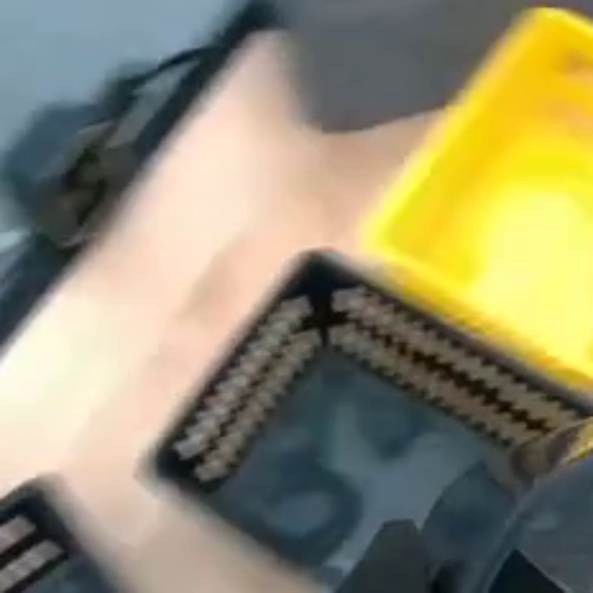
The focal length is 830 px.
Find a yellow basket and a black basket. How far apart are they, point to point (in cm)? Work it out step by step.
Yellow basket: at (553, 205), depth ≈ 39.8 cm
Black basket: at (359, 402), depth ≈ 36.2 cm
Difference in the image plane ≈ 13.3 cm
Depth difference = 39.8 - 36.2 = 3.6 cm
Distance = √(difference in the image plane² + depth difference²) = √(13.3² + 3.6²) = 13.8 cm
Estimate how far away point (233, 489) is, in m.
0.35
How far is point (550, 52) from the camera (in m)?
0.38
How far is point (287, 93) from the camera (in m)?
0.42
